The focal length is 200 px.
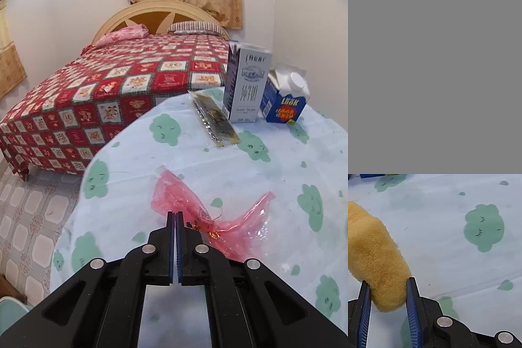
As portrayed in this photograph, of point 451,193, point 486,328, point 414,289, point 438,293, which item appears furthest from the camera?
point 451,193

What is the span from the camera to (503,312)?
0.498 feet

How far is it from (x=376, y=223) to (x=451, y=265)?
0.088 meters

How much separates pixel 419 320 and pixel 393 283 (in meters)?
0.038

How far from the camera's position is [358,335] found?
0.238 feet

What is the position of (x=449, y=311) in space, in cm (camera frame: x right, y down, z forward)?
(1.2, 3.9, 15.8)

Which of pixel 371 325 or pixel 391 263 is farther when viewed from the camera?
pixel 371 325

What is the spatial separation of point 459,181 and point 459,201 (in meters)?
0.045

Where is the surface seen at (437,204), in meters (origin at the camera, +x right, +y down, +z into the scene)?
(0.005, -0.067, 0.240)

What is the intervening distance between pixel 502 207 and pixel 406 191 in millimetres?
128

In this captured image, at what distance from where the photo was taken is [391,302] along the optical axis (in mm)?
115

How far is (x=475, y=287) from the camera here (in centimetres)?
16.9

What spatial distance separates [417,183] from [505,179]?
0.419 feet

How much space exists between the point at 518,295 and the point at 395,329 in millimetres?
103

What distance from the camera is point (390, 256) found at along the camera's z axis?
11.8cm

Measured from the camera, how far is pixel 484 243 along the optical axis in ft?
0.648

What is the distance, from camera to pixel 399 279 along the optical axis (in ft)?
0.387

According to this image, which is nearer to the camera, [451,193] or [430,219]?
[430,219]

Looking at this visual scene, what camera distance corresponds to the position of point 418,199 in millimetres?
251

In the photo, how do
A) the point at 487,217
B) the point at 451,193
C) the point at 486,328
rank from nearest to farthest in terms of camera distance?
the point at 486,328 < the point at 487,217 < the point at 451,193

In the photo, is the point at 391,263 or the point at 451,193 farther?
the point at 451,193

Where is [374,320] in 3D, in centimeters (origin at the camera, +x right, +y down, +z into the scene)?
(-4.7, 4.9, 15.6)

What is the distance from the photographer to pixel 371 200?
10.18 inches
